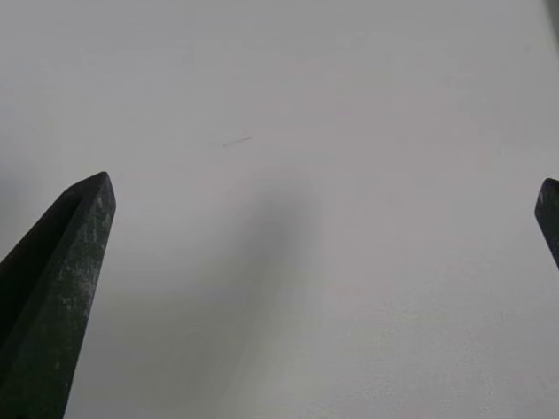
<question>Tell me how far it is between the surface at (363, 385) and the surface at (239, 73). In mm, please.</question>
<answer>130 mm.</answer>
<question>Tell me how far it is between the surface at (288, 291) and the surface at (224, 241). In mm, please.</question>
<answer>30 mm.</answer>
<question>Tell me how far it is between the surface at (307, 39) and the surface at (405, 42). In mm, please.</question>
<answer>41 mm.</answer>
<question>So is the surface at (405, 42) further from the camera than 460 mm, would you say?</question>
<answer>No.</answer>
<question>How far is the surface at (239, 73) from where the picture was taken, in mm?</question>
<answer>231 mm.</answer>
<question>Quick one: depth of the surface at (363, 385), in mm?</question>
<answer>205 mm.</answer>
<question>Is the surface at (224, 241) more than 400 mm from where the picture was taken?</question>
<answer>No.</answer>
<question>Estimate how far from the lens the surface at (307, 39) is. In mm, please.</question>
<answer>236 mm.</answer>
